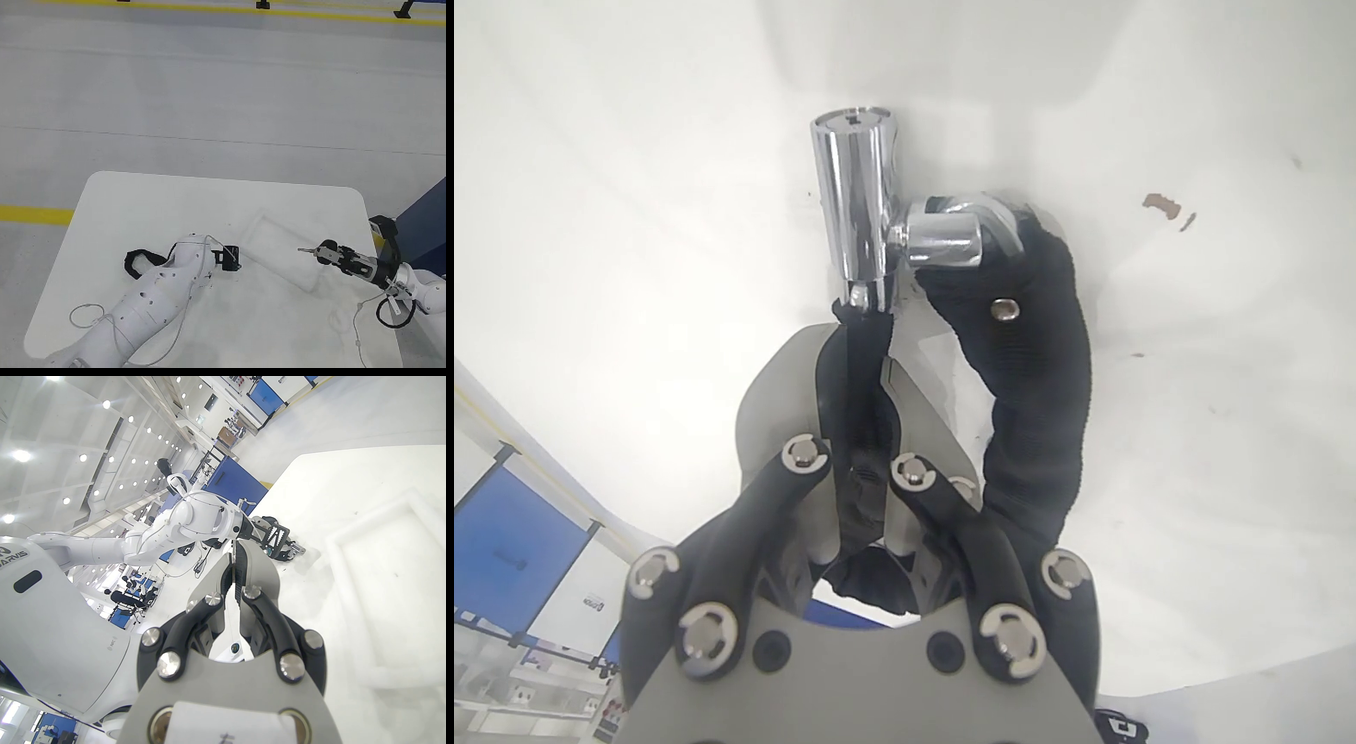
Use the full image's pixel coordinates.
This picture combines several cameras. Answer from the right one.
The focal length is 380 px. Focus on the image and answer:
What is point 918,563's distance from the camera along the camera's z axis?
8.8 centimetres

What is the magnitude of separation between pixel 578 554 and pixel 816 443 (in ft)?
12.536

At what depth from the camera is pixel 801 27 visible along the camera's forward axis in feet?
0.282

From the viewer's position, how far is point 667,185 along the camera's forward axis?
120 millimetres

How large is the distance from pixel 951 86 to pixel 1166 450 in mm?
140

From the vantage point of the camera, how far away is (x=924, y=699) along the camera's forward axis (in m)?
0.056

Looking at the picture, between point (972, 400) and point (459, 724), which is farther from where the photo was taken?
point (459, 724)

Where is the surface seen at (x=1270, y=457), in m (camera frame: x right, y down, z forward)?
(0.118, 0.028, 0.143)

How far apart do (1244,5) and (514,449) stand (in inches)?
143.45

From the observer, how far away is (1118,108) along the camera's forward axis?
87mm

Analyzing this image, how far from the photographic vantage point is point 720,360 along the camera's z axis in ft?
0.591

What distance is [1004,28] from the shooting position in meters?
0.081

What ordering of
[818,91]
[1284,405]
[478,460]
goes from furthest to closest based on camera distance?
[478,460]
[1284,405]
[818,91]

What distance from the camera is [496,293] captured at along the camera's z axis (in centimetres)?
18.3

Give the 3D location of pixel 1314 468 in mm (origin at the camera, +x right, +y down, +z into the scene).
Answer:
(130, 30, 142)

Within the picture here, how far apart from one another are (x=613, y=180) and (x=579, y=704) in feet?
16.216

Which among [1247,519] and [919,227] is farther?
[1247,519]
